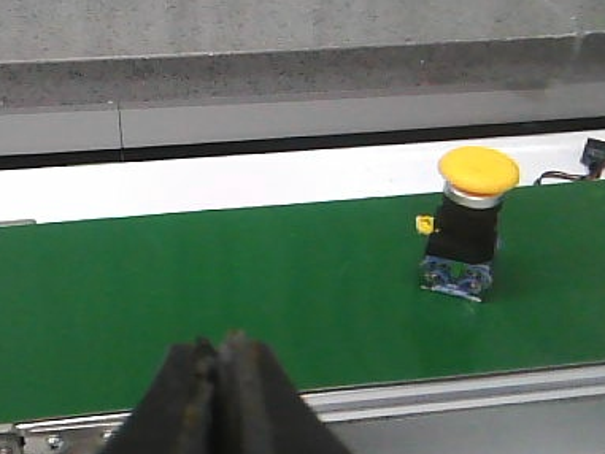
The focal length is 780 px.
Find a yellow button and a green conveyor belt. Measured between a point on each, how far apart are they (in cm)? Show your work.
Yellow button: at (477, 170), depth ≈ 37.9 cm
Green conveyor belt: at (43, 321), depth ≈ 40.0 cm
Gap across the image ≈ 22.8 cm
Depth gap = 40.0 - 37.9 = 2.1 cm
Straight-line distance = √(gap across the image² + depth gap²) = √(22.8² + 2.1²) = 22.9 cm
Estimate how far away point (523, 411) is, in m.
0.439
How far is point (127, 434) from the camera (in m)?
0.087
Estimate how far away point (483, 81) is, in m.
0.646
